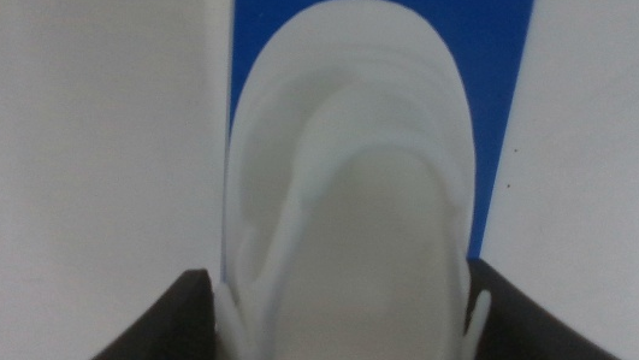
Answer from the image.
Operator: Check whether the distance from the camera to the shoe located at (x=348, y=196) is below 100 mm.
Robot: No.
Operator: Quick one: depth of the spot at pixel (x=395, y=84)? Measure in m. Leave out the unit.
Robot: 0.186
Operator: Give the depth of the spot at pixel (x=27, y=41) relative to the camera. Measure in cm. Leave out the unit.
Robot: 19.1
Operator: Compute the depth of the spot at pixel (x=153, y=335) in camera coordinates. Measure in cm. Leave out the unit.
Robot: 8.9
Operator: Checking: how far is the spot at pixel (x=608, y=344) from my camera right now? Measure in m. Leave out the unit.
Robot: 0.201
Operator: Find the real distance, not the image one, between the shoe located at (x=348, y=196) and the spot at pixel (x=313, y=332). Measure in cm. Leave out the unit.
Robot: 4.3
